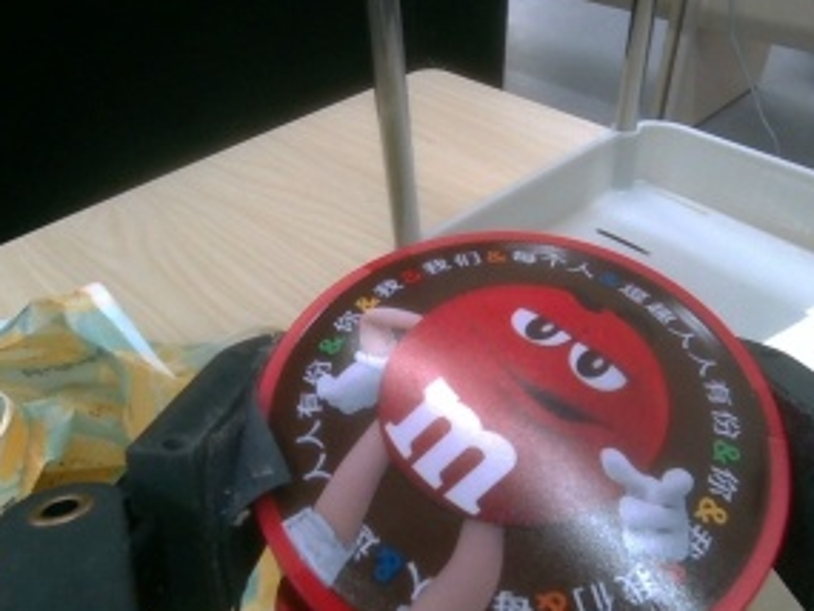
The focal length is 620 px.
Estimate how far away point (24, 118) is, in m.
0.776
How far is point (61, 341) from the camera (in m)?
0.262
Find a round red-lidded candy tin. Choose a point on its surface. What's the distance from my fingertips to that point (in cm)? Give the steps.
Where the fingertips would meet: at (487, 364), depth ≈ 11.2 cm
Round red-lidded candy tin: at (526, 515), depth ≈ 7.0 cm
Ahead = object depth − fingertip depth = 7.0 − 11.2 = -4.2 cm
Right of the fingertips ≈ 0.1 cm
Down from the fingertips ≈ 1.5 cm
Distance = √(ahead² + right² + down²) = √((-4.2)² + 0.1² + 1.5²) = 4.5 cm
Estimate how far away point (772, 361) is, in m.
0.089
